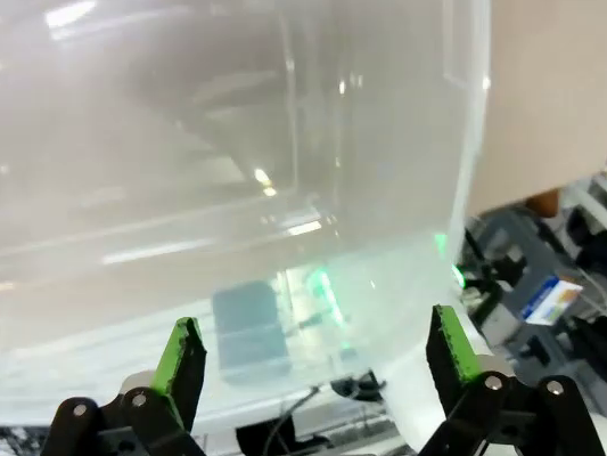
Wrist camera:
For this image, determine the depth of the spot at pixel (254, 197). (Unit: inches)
9.6 in
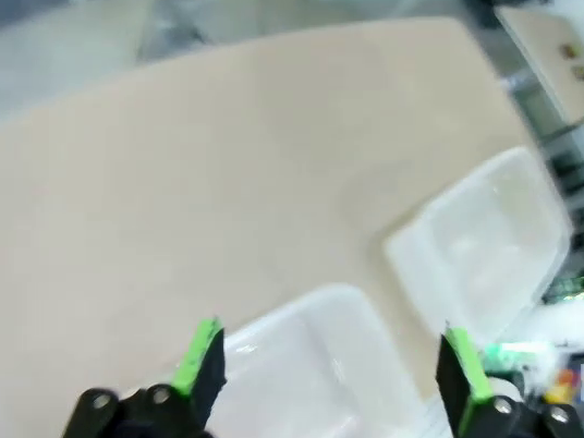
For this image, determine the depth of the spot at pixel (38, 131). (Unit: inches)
16.1 in
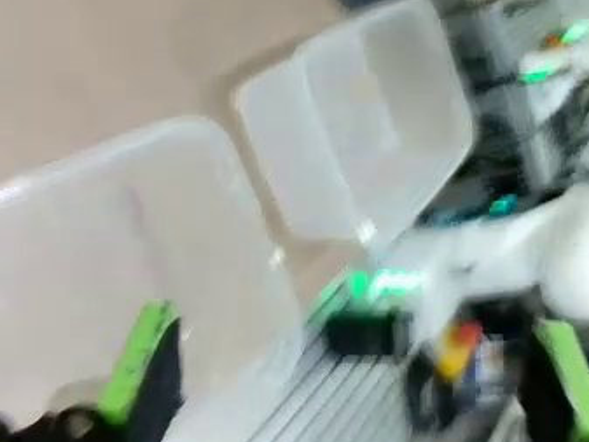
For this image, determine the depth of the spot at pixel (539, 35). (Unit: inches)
68.3 in
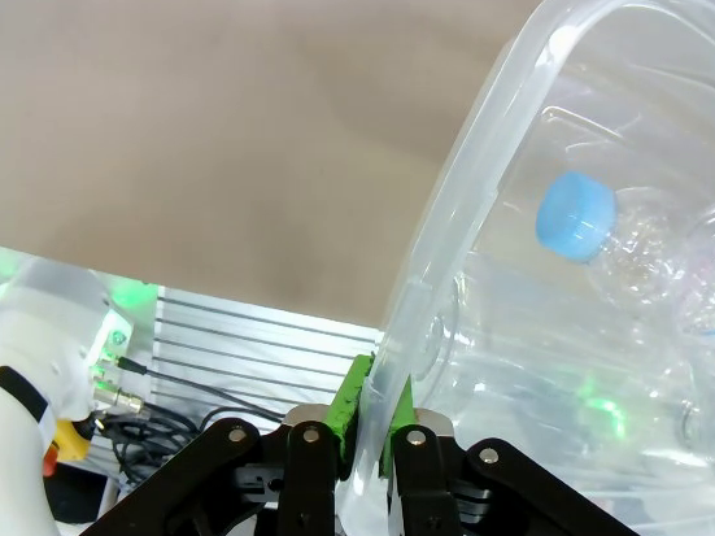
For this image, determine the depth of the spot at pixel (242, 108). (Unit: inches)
11.1 in
